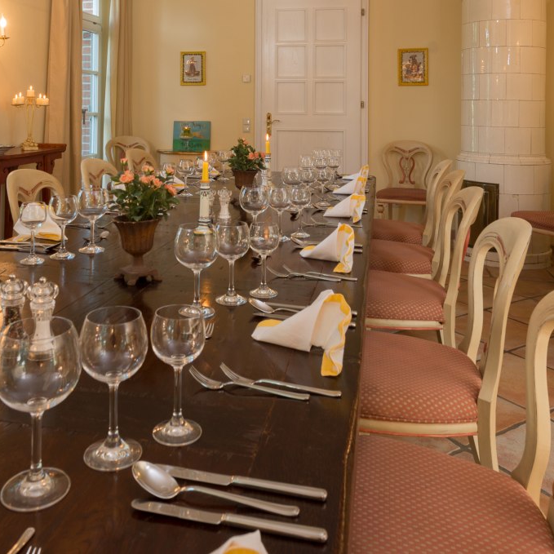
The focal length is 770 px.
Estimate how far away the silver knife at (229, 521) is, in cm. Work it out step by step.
Edge pixels: (131, 503), (329, 537)
Physical size across the line of sight ≈ 21.6 cm
Apparent size = √((329 − 131)² + (537 − 503)²) = 201 px
Depth = focal length × physical size / apparent size = 770 × 21.6 / 201 = 82.7 cm
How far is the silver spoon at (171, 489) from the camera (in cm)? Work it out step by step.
Edge pixels: (130, 466), (297, 516)
Physical size across the line of sight ≈ 20.0 cm
Apparent size = √((297 − 130)² + (516 − 466)²) = 174 px
Depth = focal length × physical size / apparent size = 770 × 20.0 / 174 = 88.5 cm
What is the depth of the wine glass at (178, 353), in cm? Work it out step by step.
Edge pixels: (177, 304), (177, 447)
Physical size across the line of sight ≈ 19.8 cm
Apparent size = 447 − 304 = 143 px
Depth = focal length × physical size / apparent size = 770 × 19.8 / 143 = 106.6 cm
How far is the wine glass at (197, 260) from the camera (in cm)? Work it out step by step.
Edge pixels: (204, 225), (204, 318)
Physical size across the line of sight ≈ 20.4 cm
Apparent size = 318 − 225 = 93 px
Depth = focal length × physical size / apparent size = 770 × 20.4 / 93 = 168.9 cm
